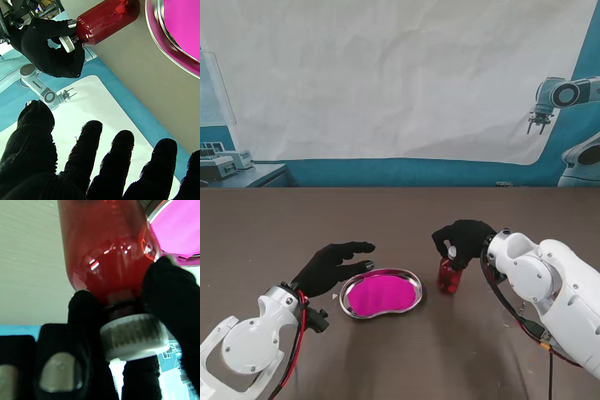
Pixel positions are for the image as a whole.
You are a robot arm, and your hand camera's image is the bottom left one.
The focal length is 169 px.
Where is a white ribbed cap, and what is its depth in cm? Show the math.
Pixel: (132, 337)
Endpoints: (130, 315), (139, 358)
Span in the image = √((139 − 130)² + (358 − 315)²) = 44 px
Physical span ≈ 2.3 cm
Distance = focal length × physical span ÷ span in the image = 169 × 2.3 ÷ 44 = 8.8 cm
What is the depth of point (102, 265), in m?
0.099
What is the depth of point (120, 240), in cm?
9.4
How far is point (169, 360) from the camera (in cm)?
85.3
